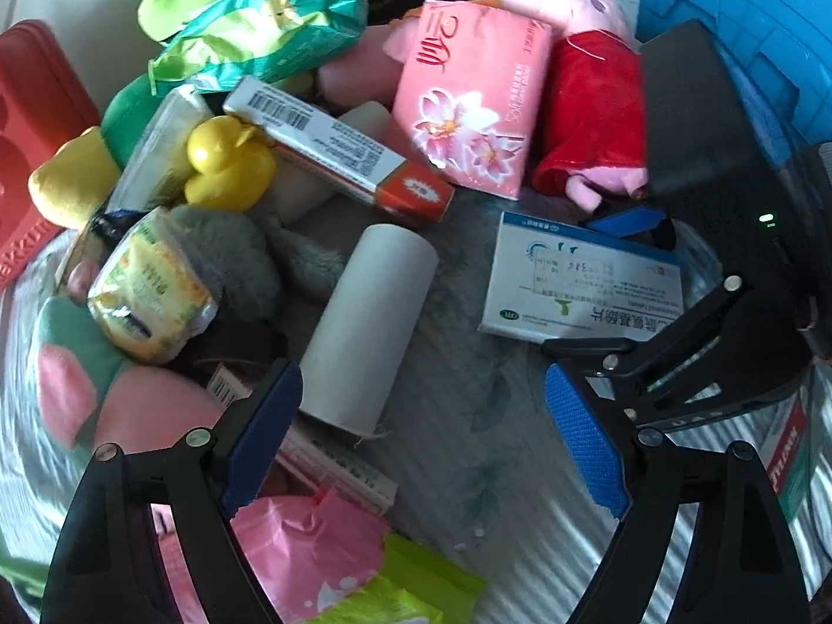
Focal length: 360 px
### Is a leftward sweep from the image centre the one that risks meeting the yellow duck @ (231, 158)?
Yes.

### Should a rope on the yellow duck be pulled leftwards to centre it in the frame?
No.

### If the items were numbered upward starting from the bottom of the picture, which of the white cardboard tube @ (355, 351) or the yellow duck gets the smaller number?
The white cardboard tube.

